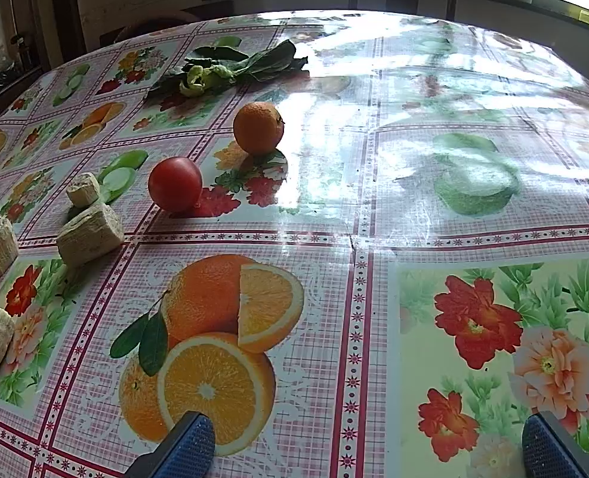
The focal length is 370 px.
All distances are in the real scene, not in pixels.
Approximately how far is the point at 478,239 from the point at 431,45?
0.313 meters

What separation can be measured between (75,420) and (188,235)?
107 mm

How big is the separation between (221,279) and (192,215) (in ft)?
0.186

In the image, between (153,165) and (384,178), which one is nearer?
(384,178)

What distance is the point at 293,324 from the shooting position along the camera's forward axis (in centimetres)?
13.9

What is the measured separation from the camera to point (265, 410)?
11.4 centimetres

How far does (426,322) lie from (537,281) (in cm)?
5.2

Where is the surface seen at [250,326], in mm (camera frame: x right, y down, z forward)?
(-18, 34, 141)

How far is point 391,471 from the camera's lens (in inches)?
3.65

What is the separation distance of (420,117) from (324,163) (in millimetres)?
93

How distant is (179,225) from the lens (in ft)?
0.647

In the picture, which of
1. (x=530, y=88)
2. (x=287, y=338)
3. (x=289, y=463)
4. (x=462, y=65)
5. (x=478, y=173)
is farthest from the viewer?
(x=462, y=65)

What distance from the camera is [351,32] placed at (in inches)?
15.78

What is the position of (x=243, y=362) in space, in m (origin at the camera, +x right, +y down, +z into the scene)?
(-0.020, 0.044, 0.130)

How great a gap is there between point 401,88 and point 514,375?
26.4 centimetres

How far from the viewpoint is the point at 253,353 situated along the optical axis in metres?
0.132

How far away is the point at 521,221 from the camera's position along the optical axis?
0.152m

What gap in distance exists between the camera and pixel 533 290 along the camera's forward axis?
12.5 centimetres

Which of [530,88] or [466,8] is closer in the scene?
[530,88]

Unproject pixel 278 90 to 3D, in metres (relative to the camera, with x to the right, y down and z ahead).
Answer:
(-0.019, -0.138, 0.321)

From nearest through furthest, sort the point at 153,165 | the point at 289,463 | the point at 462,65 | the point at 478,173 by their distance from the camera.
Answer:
the point at 289,463 → the point at 478,173 → the point at 153,165 → the point at 462,65

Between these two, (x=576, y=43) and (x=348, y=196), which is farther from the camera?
(x=576, y=43)

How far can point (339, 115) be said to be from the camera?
27.1cm
